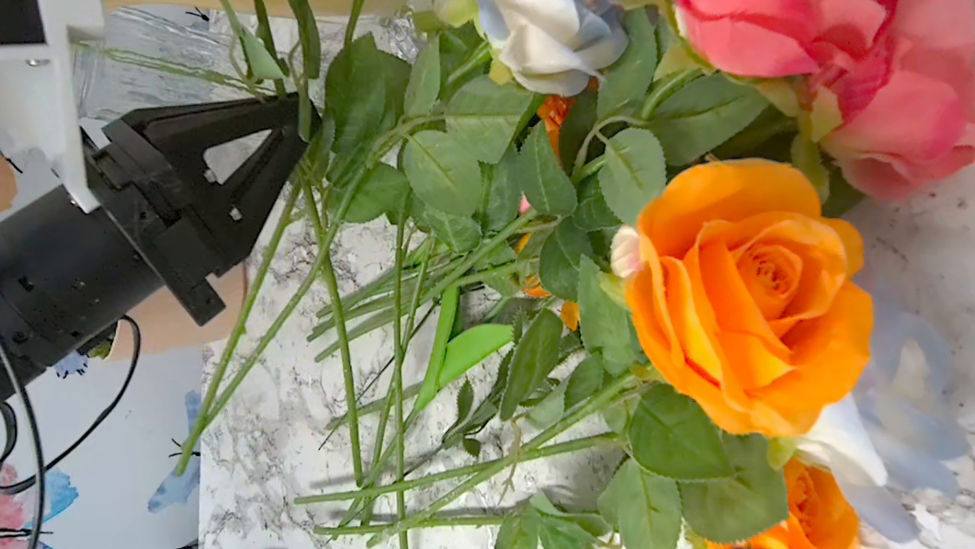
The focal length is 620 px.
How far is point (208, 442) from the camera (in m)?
0.731
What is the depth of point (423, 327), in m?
0.441
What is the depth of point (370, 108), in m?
0.313
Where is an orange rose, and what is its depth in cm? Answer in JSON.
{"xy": [752, 311], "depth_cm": 17.4}
